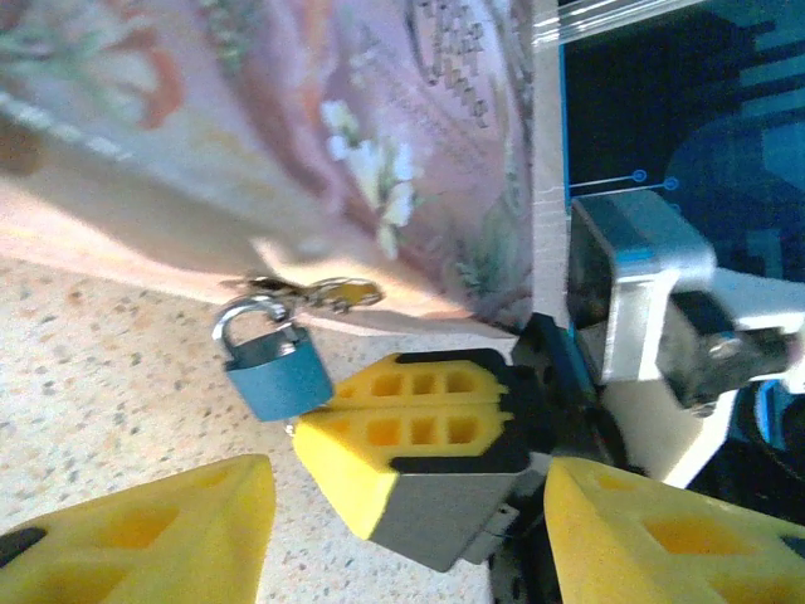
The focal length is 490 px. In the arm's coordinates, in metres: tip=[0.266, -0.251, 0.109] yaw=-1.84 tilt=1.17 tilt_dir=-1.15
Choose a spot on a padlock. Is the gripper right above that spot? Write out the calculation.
Padlock: at (273, 368)
Where the gripper would land: (113, 442)
Offset right in the picture ≈ 0.014 m
Offset up in the picture ≈ 0.021 m
Picture right, in the arm's axes = (cos(yaw), sin(yaw)) = (cos(-1.84), sin(-1.84)) = (-0.266, -0.964)
Picture up, in the arm's axes = (-sin(yaw), cos(yaw)) = (0.964, -0.266)
Move = offset right × picture right + offset up × picture up = 0.014 × (-0.266, -0.964) + 0.021 × (0.964, -0.266) = (0.017, -0.019) m
Goal = tip + move = (0.266, -0.251) + (0.017, -0.019) = (0.283, -0.270) m
Length of the move = √(0.017² + (-0.019)²) = 0.025 m
Lined up (within 0.02 m)? 0.025 ≥ 0.02, so no
